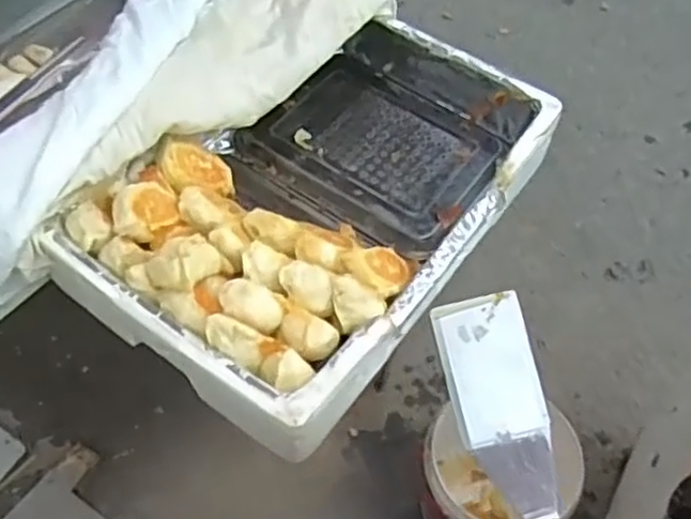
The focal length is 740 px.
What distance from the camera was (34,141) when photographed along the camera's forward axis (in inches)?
33.04

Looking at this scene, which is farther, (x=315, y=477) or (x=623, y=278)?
(x=623, y=278)

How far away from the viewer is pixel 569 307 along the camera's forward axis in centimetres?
169.2

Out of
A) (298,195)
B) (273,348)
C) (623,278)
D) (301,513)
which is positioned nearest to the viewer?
(273,348)

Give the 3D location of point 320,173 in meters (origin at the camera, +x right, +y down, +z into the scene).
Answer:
(-0.035, -0.119, 1.028)

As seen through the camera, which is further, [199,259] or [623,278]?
[623,278]

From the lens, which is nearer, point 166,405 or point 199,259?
point 199,259

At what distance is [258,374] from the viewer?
783mm

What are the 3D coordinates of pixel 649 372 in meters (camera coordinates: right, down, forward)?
(0.666, 0.248, 1.625)

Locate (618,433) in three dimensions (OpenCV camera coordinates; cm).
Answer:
(58.3, 37.2, 158.8)

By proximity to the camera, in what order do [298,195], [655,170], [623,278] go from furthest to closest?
[655,170] → [623,278] → [298,195]

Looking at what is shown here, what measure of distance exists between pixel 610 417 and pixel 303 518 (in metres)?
0.691

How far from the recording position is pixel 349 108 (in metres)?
1.096

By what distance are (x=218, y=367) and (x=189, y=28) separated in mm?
504

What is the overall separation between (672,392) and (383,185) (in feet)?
3.111

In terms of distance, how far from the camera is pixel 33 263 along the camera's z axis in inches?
33.35

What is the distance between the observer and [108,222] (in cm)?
84.2

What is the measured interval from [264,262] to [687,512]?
0.558 meters

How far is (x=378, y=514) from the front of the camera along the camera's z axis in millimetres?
1444

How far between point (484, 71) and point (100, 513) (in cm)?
109.8

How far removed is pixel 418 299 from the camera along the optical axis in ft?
2.810

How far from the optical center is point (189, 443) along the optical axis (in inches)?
60.22

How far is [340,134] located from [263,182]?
0.134 metres
